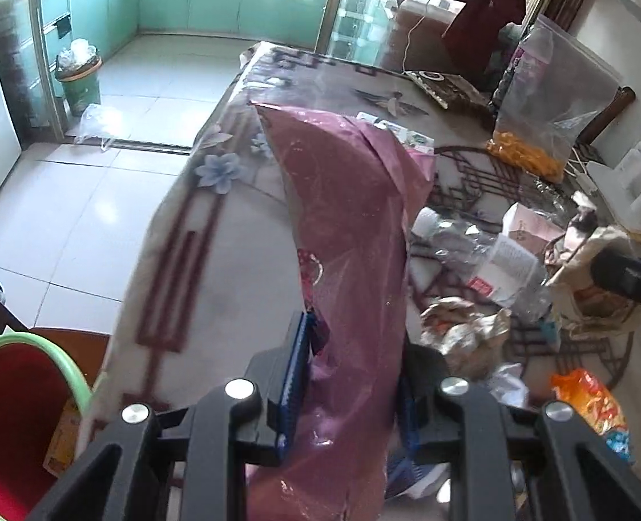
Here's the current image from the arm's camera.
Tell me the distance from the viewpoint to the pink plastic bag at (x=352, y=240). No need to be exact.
Its depth is about 92 mm.
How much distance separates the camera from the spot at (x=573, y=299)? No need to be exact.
Depth: 149 mm.
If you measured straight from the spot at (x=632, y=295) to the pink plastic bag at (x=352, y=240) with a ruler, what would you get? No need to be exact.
Best guess: 134 mm.
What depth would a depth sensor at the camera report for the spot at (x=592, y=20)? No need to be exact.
641 mm.
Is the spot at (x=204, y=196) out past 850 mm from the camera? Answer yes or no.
no
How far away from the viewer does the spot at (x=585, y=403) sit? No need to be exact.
The camera is 253 mm from the spot at (x=585, y=403).
